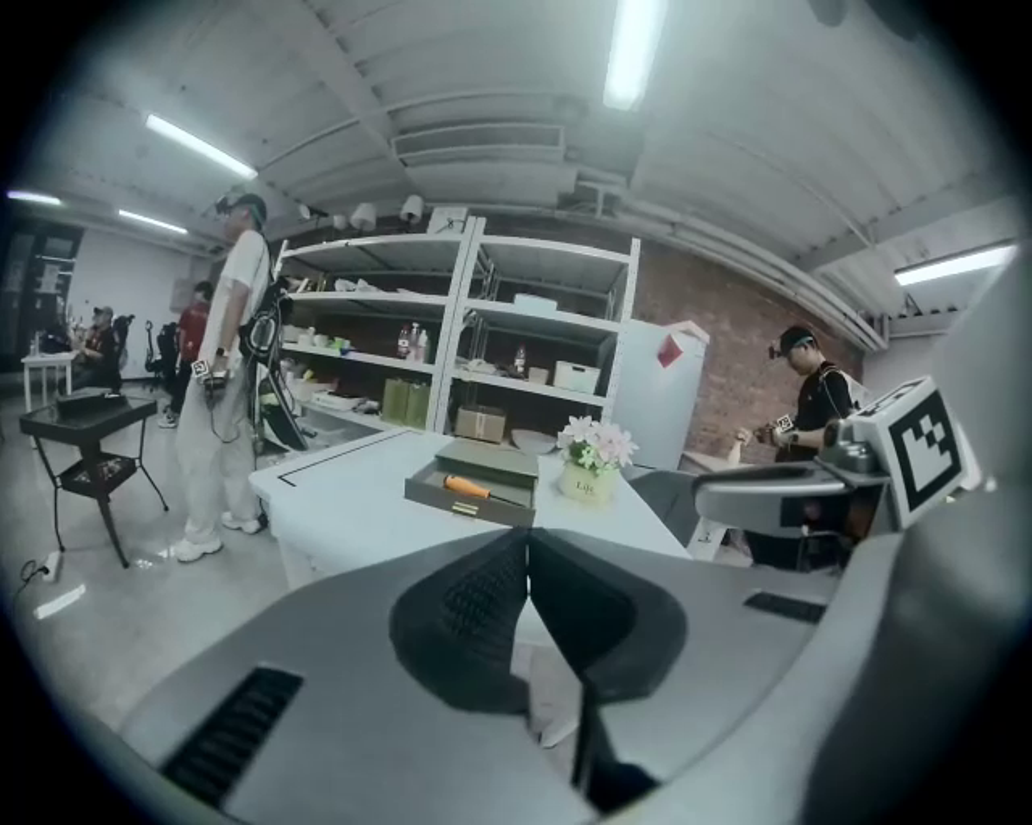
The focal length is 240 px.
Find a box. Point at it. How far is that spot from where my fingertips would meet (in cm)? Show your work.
Where the fingertips would meet: at (535, 523), depth ≈ 11.0 cm
Box: at (474, 422), depth ≈ 141.3 cm
Ahead = object depth - fingertip depth = 141.3 - 11.0 = 130.3 cm
Right of the fingertips ≈ -26.8 cm
Down from the fingertips ≈ 1.1 cm
Total distance = sqrt(ahead^2 + right^2 + down^2) = sqrt(130.3^2 + (-26.8)^2 + 1.1^2) = 133.0 cm
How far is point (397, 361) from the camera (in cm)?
142.1
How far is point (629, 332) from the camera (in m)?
1.303
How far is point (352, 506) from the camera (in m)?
0.338
